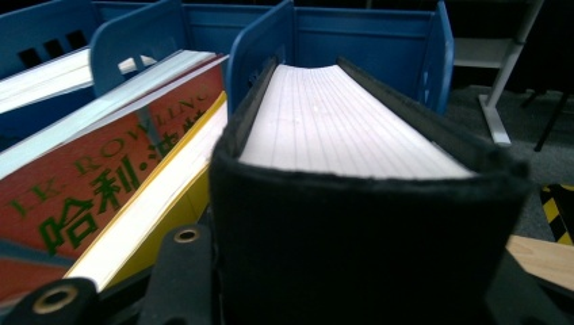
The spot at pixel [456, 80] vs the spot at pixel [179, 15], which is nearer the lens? Of the spot at pixel [456, 80] and the spot at pixel [179, 15], the camera is closer to the spot at pixel [179, 15].
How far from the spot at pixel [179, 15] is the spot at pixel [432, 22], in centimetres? As the crow flies, the spot at pixel [432, 22] to the spot at pixel [179, 15] is 16.1cm.
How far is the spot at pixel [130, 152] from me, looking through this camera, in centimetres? Measured from the camera, the spot at pixel [130, 152] is 15.2cm away.
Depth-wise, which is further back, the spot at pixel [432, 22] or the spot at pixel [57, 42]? Comparing how far the spot at pixel [432, 22] and the spot at pixel [57, 42] are from the camera, the farther is the spot at pixel [57, 42].
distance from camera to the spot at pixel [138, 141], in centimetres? Relative to the camera, the spot at pixel [138, 141] sits at a depth of 15.3cm.
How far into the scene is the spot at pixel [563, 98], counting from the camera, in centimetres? The camera sees the spot at pixel [563, 98] at a depth of 144.0cm.
